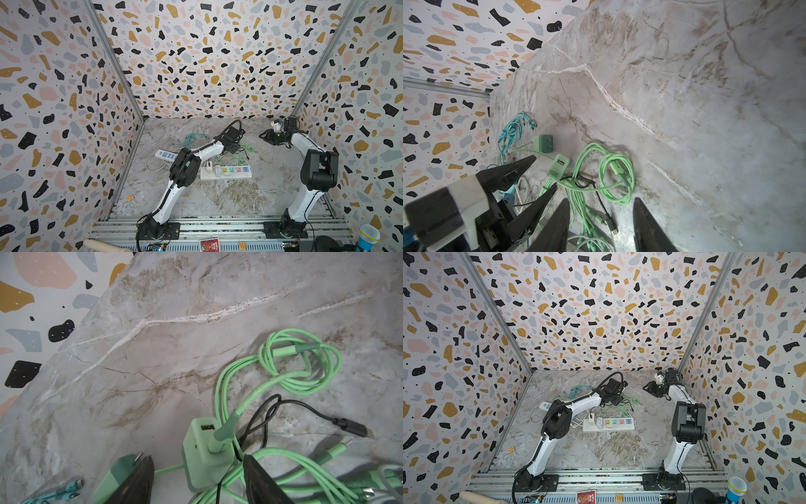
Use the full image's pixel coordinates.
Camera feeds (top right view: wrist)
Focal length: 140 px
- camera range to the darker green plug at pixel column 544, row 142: 325 millimetres
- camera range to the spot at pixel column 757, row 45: 131 millimetres
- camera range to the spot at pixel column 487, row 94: 750 millimetres
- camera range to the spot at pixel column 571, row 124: 299 millimetres
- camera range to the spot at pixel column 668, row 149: 176 millimetres
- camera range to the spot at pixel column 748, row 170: 131 millimetres
